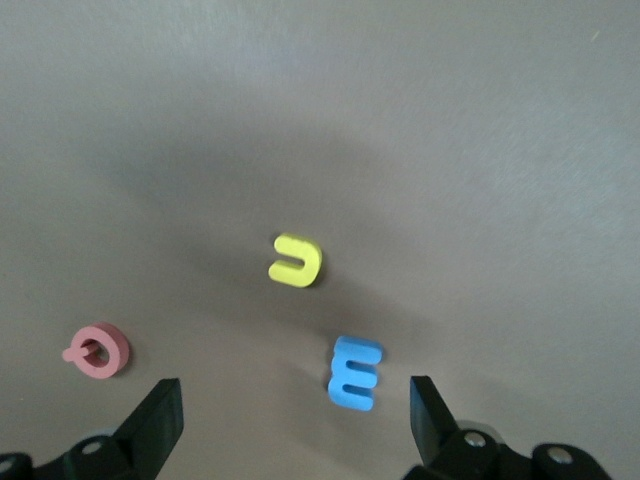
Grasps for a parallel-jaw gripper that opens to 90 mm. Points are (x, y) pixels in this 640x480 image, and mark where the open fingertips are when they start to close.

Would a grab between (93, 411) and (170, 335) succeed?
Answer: No

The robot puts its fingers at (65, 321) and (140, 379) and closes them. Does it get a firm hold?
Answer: Yes

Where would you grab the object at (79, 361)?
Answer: [[74, 311], [129, 385]]

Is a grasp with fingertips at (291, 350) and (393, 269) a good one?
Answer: No

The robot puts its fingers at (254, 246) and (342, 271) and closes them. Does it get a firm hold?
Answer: Yes

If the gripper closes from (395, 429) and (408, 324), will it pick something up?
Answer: No

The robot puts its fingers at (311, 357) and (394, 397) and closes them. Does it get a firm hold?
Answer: Yes

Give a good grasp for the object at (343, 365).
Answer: [[311, 361], [398, 380]]

